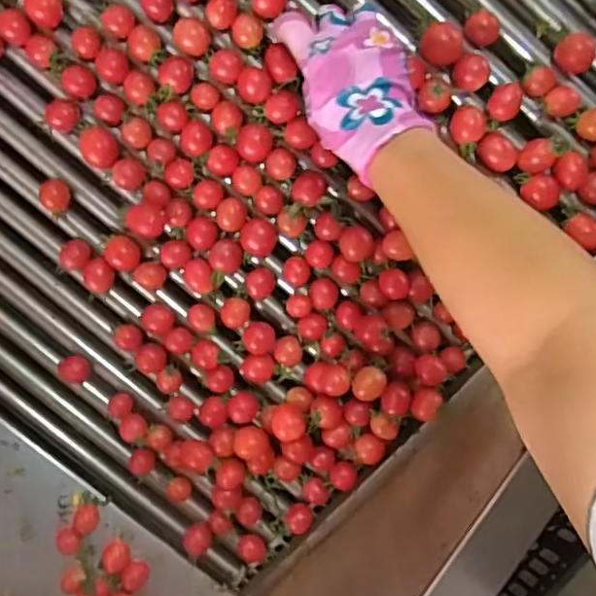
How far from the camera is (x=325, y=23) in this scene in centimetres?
45.4

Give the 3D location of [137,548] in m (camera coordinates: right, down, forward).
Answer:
(-0.162, 0.253, 0.609)

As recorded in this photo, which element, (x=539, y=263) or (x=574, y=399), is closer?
(x=574, y=399)

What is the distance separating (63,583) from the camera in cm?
56.9

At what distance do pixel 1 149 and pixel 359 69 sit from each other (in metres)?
0.345

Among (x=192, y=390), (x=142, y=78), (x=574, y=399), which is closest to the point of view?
(x=574, y=399)

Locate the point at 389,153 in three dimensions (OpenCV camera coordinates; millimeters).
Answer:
(59, -94, 394)

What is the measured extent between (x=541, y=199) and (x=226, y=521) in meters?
0.429

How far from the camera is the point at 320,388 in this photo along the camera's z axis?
1.832 feet

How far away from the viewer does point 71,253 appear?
1.820 feet

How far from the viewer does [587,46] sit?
0.481 m

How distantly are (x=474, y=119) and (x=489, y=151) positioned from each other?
3.1 centimetres

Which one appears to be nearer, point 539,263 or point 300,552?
point 539,263

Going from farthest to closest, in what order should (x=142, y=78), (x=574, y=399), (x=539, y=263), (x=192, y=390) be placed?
1. (x=192, y=390)
2. (x=142, y=78)
3. (x=539, y=263)
4. (x=574, y=399)

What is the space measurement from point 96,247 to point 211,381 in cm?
16.6

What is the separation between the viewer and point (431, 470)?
50.7cm

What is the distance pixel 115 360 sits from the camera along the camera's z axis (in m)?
0.593

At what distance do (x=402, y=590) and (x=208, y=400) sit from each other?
0.247 meters

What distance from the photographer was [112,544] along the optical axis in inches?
23.01

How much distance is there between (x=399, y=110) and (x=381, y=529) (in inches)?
13.01

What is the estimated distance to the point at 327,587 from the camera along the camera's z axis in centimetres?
51.9

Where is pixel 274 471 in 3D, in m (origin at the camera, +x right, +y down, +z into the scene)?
(-0.024, 0.172, 0.604)

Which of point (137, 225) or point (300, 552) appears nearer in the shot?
point (137, 225)
